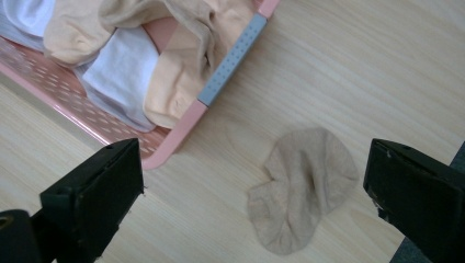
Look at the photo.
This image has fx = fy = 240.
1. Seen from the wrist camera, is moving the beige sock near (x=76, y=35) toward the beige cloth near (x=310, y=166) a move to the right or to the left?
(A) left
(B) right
B
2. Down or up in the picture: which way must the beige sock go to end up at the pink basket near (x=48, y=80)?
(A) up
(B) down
B
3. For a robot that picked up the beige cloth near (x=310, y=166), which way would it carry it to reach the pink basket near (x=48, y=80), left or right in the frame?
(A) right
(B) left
B
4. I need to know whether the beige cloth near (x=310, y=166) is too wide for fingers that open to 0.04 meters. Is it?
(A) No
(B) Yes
B
